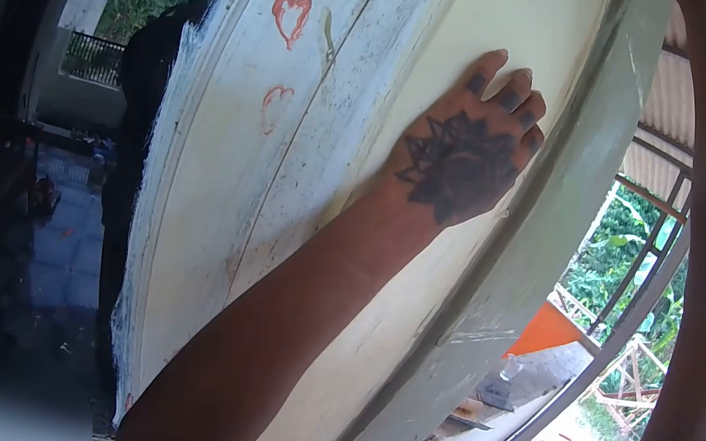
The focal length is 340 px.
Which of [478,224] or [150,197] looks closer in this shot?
[150,197]

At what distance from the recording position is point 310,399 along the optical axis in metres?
0.365

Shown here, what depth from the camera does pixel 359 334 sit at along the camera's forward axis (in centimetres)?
33.6

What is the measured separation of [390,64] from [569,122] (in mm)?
239

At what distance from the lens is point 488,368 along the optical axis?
55.1 centimetres

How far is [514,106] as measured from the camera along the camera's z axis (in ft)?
0.702

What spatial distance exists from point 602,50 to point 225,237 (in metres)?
0.437

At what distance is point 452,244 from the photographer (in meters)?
0.326

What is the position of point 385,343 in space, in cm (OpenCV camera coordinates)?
(3.6, 13.9, 36.3)

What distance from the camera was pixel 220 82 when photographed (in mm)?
166

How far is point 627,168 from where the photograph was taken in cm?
266.7

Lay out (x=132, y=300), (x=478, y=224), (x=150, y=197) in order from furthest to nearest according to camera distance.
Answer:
(x=478, y=224), (x=132, y=300), (x=150, y=197)

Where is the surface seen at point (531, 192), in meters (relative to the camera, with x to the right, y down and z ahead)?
(0.193, -0.030, 0.327)

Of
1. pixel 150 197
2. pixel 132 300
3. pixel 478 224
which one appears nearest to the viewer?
pixel 150 197

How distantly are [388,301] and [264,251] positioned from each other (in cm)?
14.6

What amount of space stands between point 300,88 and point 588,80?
325mm

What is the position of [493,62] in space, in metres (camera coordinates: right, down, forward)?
(0.102, -0.116, 0.211)

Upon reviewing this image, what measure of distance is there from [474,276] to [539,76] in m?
0.230

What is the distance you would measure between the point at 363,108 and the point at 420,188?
0.212ft

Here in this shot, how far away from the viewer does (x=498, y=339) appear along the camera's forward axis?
495 mm

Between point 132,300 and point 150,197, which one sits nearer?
point 150,197

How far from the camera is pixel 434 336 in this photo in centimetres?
38.7
